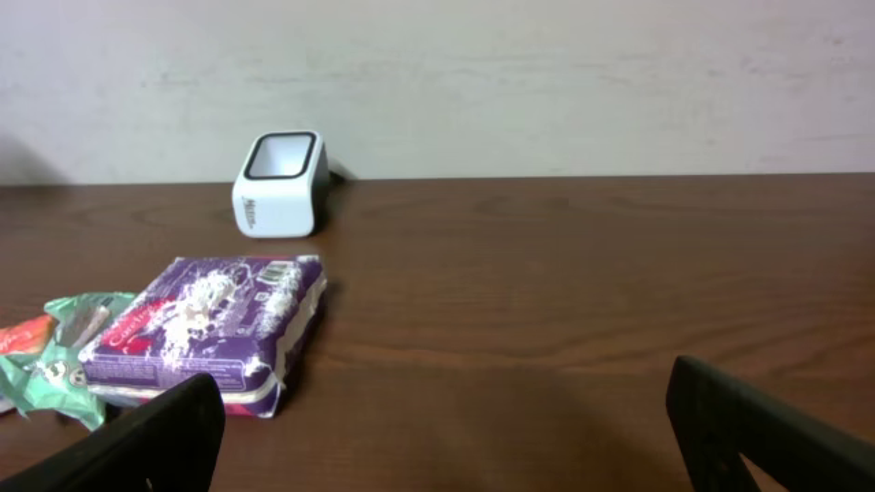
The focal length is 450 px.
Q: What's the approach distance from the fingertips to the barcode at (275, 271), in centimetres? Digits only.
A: 22.6
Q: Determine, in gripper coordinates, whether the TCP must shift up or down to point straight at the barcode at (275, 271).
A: down
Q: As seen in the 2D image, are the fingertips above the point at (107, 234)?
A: no
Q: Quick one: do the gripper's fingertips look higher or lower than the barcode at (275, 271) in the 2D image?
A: lower
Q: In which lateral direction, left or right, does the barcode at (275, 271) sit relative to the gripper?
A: left
